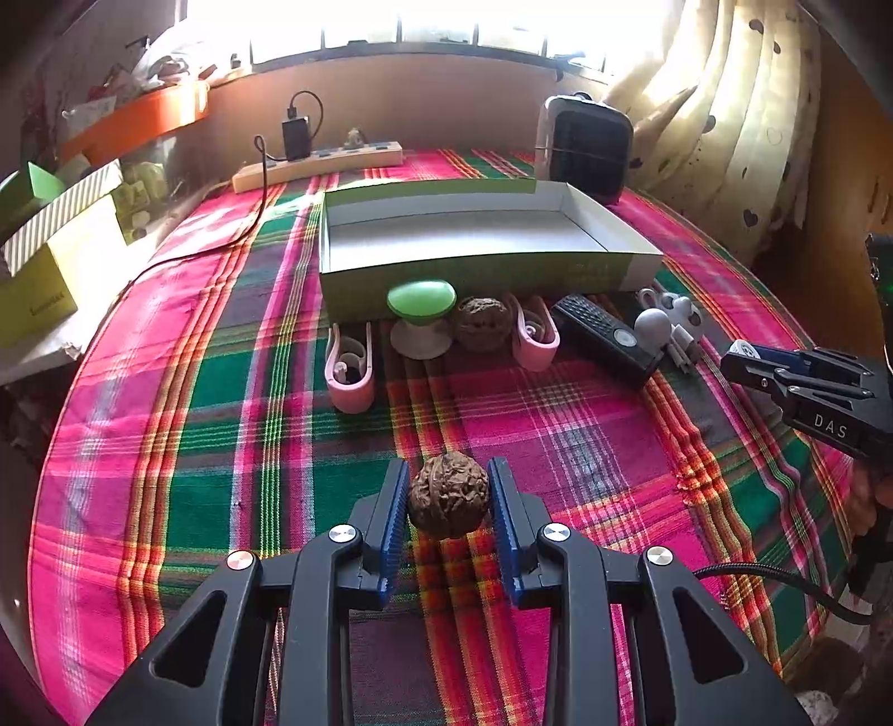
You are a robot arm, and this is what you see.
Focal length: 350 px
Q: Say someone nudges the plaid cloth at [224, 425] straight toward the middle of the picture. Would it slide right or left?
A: right
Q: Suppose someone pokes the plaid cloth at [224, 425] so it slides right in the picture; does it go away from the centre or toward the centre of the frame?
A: toward the centre
